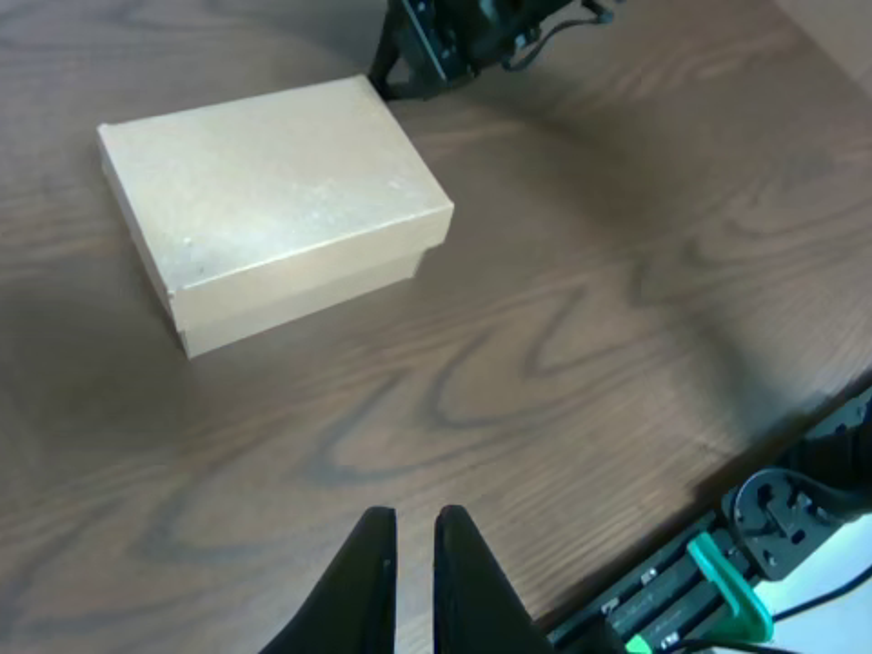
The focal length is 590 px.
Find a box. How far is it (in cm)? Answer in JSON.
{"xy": [286, 202], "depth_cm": 38.4}
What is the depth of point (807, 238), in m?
0.646
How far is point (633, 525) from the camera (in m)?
0.450
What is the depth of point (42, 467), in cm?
37.2
